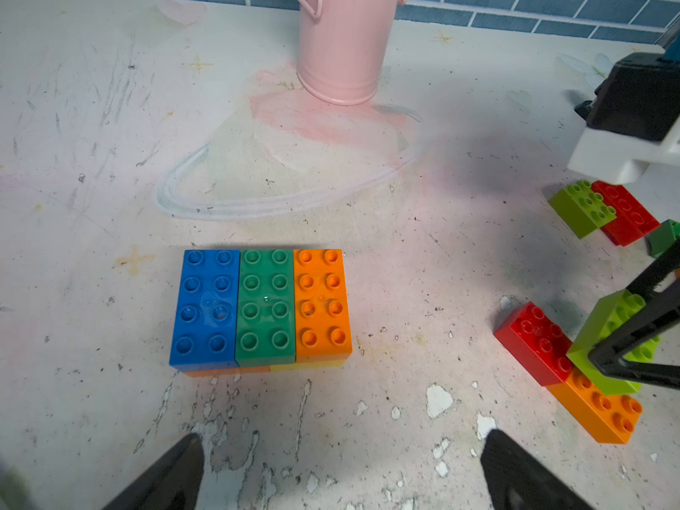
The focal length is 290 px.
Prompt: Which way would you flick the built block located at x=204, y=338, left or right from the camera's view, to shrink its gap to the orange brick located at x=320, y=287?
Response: right

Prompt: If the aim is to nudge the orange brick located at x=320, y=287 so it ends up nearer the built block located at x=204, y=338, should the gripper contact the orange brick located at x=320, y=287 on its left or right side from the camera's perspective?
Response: right

